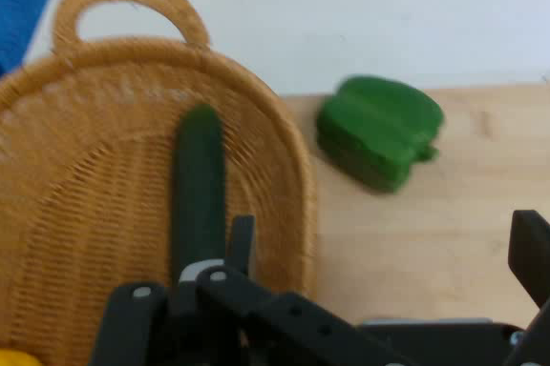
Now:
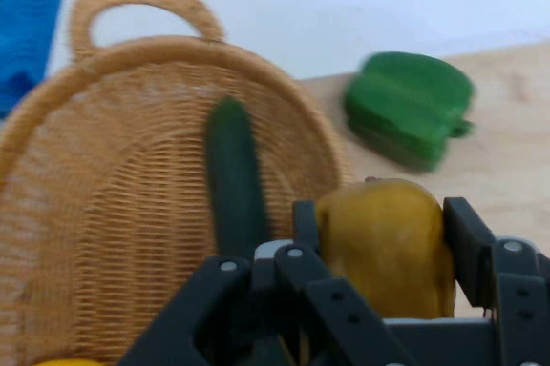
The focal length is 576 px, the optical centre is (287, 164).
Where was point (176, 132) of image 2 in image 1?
[145, 132]
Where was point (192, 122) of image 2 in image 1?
[163, 124]
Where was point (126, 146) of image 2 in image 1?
[92, 141]
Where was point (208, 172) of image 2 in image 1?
[171, 176]
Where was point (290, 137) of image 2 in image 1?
[259, 149]
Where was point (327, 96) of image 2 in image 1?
[302, 111]
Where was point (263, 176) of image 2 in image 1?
[226, 184]
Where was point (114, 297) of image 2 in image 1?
[57, 294]
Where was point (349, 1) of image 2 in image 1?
[331, 27]
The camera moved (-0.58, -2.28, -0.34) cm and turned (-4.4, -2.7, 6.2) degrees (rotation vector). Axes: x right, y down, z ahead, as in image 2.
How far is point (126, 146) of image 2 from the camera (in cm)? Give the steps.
Same point in image 1: (92, 141)
Lens distortion: small
Corrected for the turn = (92, 141) rotated by (4.4, 2.7, -6.2) degrees = (117, 117)
Disparity in y = 117 − 146 = -29 px
Pixels from centre = 117 − 164 = -47 px
Depth = (focal length × move down − pixels from centre × move ahead) ÷ disparity = (576 × (-2.28) − (-47) × (-0.34)) ÷ (-29) = (-1313.28 − 15.98) ÷ (-29) = -1329.26 ÷ (-29) = 45.8 cm
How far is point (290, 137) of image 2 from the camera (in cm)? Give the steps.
Same point in image 1: (259, 149)
Lens distortion: small
Corrected for the turn = (259, 149) rotated by (4.4, 2.7, -6.2) degrees = (282, 106)
Disparity in y = 106 − 137 = -31 px
Pixels from centre = 106 − 164 = -58 px
Depth = (focal length × move down − pixels from centre × move ahead) ÷ disparity = (576 × (-2.28) − (-58) × (-0.34)) ÷ (-31) = (-1313.28 − 19.72) ÷ (-31) = -1333 ÷ (-31) = 43.0 cm
